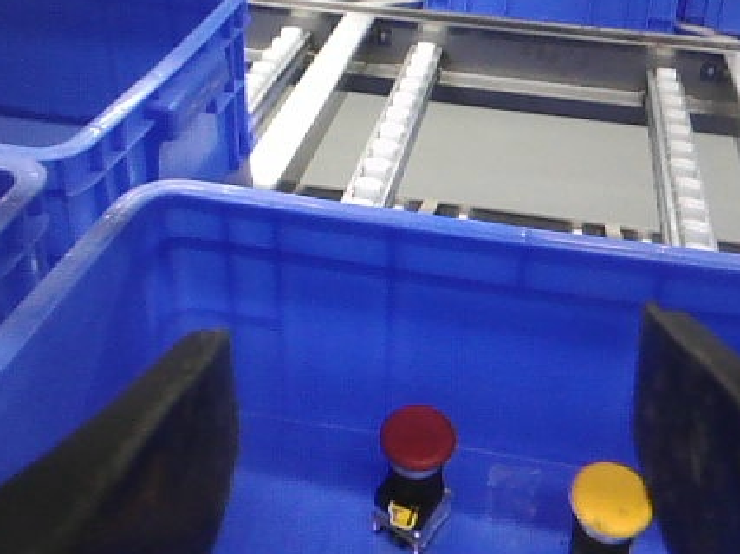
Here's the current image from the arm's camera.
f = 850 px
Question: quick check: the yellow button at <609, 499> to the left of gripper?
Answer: no

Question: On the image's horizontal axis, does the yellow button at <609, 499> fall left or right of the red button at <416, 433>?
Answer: right

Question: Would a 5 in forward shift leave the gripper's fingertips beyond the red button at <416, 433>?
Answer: no

